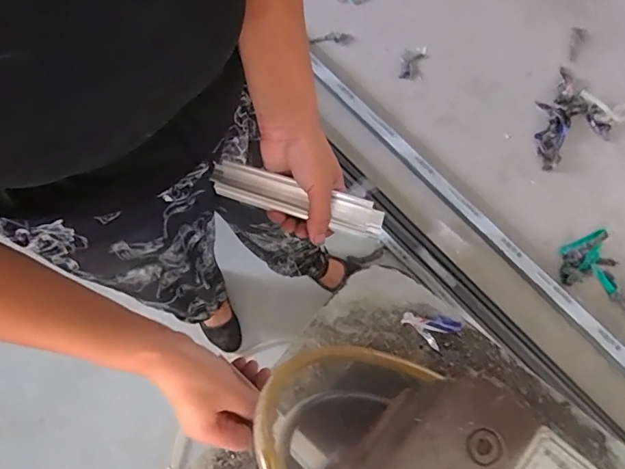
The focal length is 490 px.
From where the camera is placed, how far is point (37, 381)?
1.359 metres

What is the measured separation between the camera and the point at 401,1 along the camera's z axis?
5.791ft

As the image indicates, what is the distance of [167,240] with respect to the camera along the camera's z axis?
597mm

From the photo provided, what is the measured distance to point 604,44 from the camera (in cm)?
166.5

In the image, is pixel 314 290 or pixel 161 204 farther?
pixel 314 290

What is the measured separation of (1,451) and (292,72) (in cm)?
137.7

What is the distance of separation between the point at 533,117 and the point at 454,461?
157.7 cm

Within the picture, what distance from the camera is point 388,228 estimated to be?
4.579 feet

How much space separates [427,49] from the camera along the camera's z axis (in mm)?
1686

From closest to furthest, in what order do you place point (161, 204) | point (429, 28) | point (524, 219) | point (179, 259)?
point (161, 204) → point (179, 259) → point (524, 219) → point (429, 28)

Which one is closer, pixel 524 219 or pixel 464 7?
pixel 524 219

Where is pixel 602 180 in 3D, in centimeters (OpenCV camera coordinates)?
(87.7, -16.5, 149.3)

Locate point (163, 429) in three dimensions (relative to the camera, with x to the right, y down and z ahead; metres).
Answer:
(-0.407, 0.533, 1.350)

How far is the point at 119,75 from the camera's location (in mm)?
292

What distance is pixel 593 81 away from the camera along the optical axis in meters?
1.630

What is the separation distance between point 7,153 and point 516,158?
1511 millimetres

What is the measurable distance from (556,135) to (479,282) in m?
0.573

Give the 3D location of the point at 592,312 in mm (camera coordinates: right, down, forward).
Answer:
(775, 217, 1364)

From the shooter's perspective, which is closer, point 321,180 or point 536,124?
point 321,180

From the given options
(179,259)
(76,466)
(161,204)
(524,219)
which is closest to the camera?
(161,204)

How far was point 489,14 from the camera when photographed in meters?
1.754

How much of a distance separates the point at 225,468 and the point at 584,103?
1.583m

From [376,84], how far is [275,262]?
771mm
